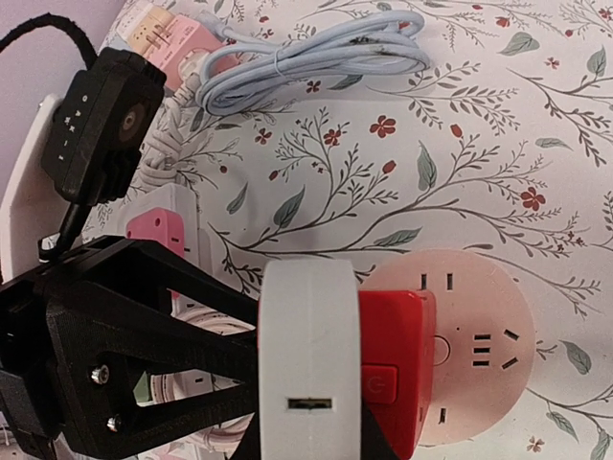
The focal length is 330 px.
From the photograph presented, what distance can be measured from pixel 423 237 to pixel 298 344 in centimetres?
13.5

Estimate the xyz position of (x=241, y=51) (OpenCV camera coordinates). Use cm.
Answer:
(-5.1, -13.6, 22.3)

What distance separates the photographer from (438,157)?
0.185m

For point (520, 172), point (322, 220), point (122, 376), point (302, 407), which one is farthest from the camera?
point (322, 220)

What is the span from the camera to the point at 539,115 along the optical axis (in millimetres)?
160

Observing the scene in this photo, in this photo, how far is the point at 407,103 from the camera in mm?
200

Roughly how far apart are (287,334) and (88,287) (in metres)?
0.067

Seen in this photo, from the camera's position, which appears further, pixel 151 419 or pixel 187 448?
pixel 187 448

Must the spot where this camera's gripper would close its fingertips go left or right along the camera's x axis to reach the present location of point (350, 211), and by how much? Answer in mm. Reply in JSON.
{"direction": "right", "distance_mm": 25}

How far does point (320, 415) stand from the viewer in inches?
2.38

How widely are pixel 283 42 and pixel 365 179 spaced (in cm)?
15.8

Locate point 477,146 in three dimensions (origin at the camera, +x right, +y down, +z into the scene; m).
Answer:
(0.102, -0.050, 0.175)

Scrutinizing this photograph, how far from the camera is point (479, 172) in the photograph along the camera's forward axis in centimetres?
17.2

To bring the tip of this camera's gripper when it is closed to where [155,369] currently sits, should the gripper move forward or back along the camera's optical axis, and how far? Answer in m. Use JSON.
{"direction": "forward", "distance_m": 0.048}

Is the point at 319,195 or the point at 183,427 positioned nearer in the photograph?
the point at 183,427

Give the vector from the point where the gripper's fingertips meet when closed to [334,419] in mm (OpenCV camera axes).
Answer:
(4, -13, -33)

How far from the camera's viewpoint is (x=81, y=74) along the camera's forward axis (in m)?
0.079

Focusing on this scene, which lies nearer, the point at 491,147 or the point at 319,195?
the point at 491,147

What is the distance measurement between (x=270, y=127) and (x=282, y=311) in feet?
0.654

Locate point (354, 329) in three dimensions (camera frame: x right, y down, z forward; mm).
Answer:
(10, 22, 68)

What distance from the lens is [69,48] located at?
0.453m

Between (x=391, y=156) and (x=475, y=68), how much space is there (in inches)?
3.49

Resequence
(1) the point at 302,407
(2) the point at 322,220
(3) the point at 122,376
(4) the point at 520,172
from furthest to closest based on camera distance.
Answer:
(2) the point at 322,220 > (4) the point at 520,172 > (3) the point at 122,376 > (1) the point at 302,407

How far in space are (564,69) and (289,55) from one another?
19.0 centimetres

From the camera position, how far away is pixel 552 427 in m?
0.124

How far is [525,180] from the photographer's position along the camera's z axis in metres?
0.159

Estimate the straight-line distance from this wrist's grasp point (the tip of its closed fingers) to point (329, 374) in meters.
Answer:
0.037
